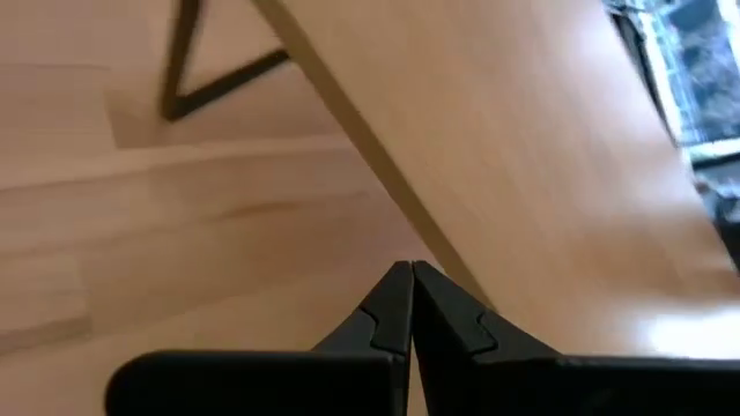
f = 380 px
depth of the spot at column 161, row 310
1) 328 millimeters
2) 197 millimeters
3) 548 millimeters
2
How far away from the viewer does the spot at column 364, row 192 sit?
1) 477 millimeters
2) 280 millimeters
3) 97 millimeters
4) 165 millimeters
2
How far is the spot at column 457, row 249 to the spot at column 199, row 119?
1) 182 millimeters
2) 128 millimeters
1
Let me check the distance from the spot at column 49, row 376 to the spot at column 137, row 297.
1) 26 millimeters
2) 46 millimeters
2
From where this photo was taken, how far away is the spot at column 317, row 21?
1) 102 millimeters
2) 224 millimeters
1
